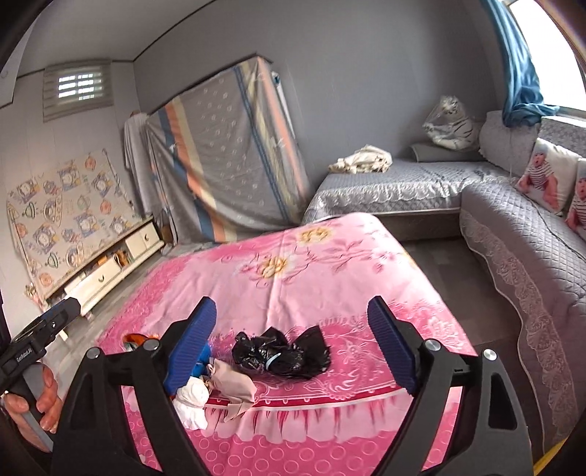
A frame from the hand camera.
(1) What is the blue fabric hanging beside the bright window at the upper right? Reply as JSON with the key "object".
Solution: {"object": "curtain"}
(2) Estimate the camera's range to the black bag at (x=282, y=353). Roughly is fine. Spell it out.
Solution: twenty-five centimetres
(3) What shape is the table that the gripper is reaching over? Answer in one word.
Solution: Rectangular
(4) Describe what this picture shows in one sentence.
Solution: A black two-fingered gripper reaches over a pink floral tablecloth with a few crumpled items on it, in a room with grey cushioned seating and a striped cloth draped against the wall.
